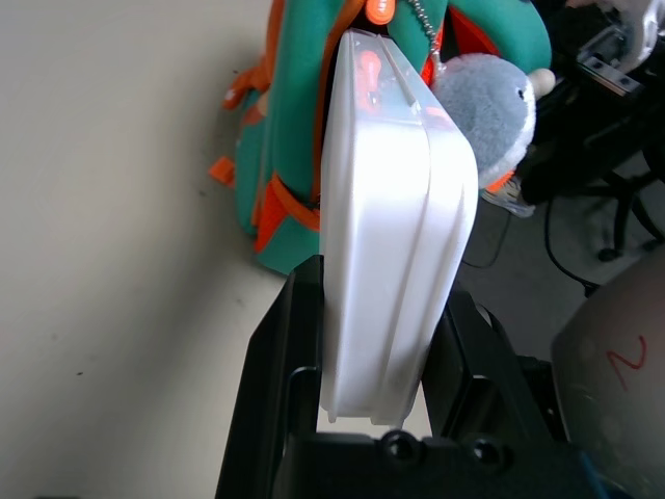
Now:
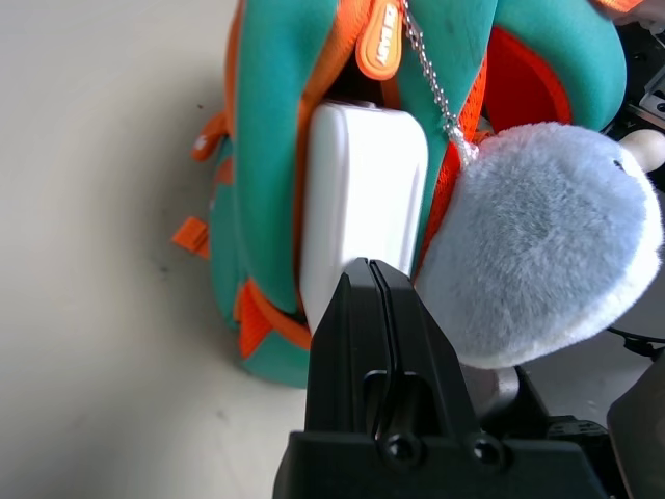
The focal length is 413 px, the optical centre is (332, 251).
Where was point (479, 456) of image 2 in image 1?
on the gripper
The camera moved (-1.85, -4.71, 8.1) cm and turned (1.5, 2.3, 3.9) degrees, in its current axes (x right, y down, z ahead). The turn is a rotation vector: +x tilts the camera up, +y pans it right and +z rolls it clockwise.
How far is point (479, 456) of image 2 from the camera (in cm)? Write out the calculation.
Match in image 1: it moves with the camera, so can't triangulate
Depth by eye ≈ 6.2 cm
